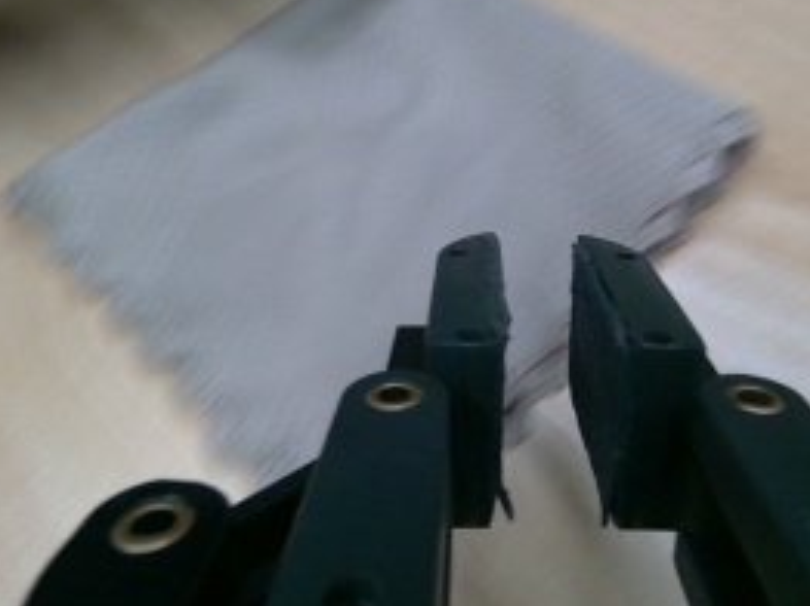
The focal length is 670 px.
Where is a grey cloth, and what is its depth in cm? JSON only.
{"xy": [415, 115], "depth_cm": 16.9}
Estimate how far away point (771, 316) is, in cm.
13.2
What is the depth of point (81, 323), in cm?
14.6
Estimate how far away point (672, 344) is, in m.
0.07
